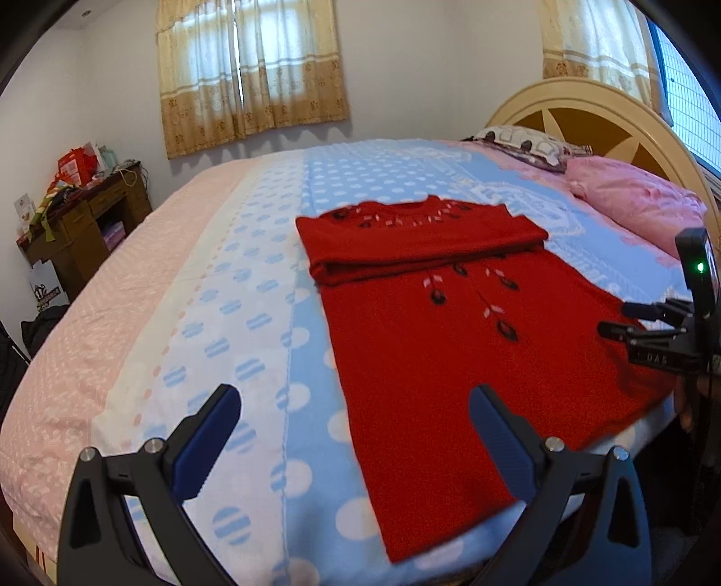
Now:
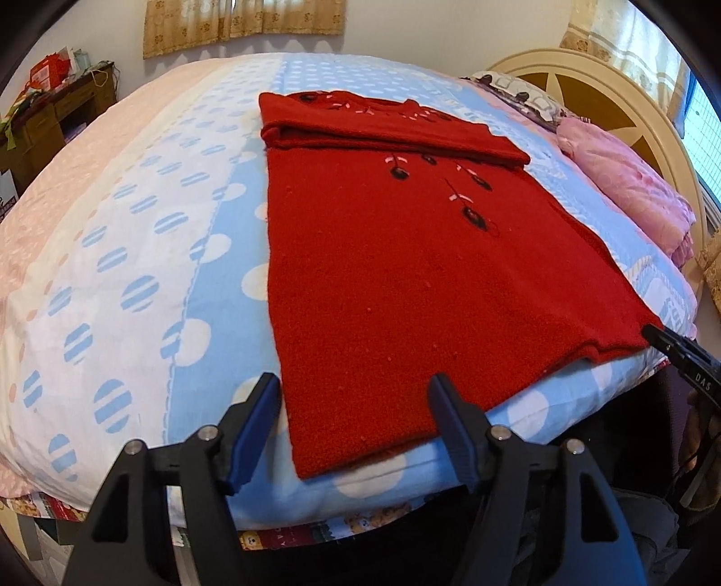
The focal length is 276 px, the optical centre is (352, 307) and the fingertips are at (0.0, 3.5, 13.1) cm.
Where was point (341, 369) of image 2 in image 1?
[414, 491]
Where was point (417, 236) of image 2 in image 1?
[460, 368]
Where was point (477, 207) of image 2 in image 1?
[508, 316]
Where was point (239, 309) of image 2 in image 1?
[331, 451]
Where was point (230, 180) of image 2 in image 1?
[293, 324]
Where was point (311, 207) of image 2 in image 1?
[371, 354]
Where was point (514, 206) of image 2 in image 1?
[540, 300]
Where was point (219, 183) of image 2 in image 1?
[284, 327]
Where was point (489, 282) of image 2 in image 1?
[524, 399]
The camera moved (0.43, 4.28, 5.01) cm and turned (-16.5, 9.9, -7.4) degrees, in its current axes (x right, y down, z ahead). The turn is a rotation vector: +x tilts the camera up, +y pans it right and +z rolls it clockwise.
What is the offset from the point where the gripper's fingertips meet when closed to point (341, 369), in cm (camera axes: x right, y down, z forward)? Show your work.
In image 1: (414, 491)
Lens distortion: too large to triangulate
Estimated depth ~ 11.8 cm
Right of the camera = (x - centre x) * depth / focal length = (341 - 352) * 11.8 / 276 = -0.5 cm
Down from the camera = (y - centre y) * depth / focal length = (369 - 307) * 11.8 / 276 = 2.7 cm
From the fingertips = (right, down, depth) - fingertips = (-0.5, 2.7, 11.8) - (0.0, 3.5, 13.1) = (-0.5, -0.8, -1.3) cm
Between the fingers? maybe
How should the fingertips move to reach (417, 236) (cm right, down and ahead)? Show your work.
In image 1: (460, 368)
Lens distortion: too large to triangulate
Estimated depth ~ 18.2 cm
Right of the camera ~ 4.5 cm
Down from the camera ~ -4.9 cm
From the fingertips = (right, down, depth) - fingertips = (4.5, -4.9, 18.2) - (0.0, 3.5, 13.1) = (4.5, -8.4, 5.1) cm
Between the fingers? no
